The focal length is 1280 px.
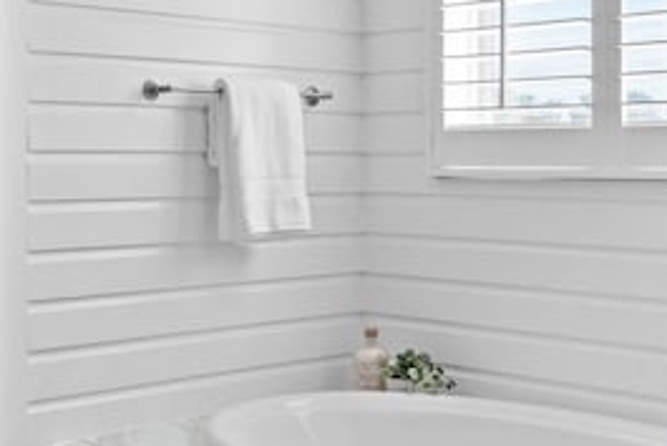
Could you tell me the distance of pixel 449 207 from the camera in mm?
3771

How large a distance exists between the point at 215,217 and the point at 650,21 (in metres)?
1.30

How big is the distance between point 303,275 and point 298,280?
3 centimetres

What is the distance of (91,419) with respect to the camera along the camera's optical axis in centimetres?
332

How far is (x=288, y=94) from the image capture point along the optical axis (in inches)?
143

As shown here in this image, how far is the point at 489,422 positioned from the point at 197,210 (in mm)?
977

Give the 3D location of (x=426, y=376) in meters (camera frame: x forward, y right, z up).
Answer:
(3.67, 0.27, -0.44)

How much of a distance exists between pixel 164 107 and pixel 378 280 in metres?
0.94

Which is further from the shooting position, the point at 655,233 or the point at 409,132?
the point at 409,132

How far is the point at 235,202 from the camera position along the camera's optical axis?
11.5 ft

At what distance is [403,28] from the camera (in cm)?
389

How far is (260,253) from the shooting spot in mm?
3727

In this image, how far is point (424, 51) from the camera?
151 inches

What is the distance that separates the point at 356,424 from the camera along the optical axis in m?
3.51

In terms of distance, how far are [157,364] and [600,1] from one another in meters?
1.53

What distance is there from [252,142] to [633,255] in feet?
3.49

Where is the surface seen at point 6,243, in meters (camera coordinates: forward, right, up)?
(3.13, -0.80, -0.05)

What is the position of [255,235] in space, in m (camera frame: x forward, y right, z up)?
(3.51, -0.21, -0.03)

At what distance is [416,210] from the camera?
3864 mm

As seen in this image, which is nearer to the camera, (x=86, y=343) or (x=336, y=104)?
(x=86, y=343)
